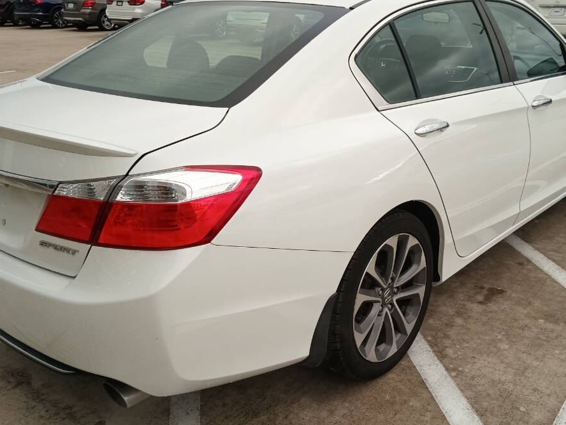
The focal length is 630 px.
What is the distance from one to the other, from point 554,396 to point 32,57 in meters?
14.7

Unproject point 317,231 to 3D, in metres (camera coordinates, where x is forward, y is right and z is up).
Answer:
(2.17, 0.12, -0.06)

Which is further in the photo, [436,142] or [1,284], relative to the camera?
[436,142]

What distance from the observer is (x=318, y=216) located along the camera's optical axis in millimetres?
2165

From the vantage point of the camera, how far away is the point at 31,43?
18595 mm

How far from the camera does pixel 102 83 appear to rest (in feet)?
8.61

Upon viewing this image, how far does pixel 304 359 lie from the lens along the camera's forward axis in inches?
91.9

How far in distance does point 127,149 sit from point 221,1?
151cm

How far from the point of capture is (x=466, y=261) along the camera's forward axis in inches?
124

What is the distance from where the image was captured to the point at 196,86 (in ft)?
7.85

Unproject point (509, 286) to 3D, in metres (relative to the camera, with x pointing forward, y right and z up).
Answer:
(3.59, 1.30, -0.42)

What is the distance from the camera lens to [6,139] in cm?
217

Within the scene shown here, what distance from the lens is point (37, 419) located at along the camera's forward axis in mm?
2578

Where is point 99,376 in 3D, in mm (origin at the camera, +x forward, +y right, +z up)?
(2129, -603, -541)

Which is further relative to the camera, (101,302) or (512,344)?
(512,344)

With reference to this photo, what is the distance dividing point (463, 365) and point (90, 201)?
5.99ft

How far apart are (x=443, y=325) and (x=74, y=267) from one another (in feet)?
6.35

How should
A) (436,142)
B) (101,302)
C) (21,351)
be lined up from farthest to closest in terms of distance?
(436,142) → (21,351) → (101,302)

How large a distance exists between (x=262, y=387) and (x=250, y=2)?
1.77 metres

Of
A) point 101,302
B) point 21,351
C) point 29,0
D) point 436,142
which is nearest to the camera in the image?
point 101,302

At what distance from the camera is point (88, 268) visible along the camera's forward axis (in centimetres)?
196

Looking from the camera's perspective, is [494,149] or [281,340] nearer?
[281,340]

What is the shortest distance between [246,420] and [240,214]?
102 cm
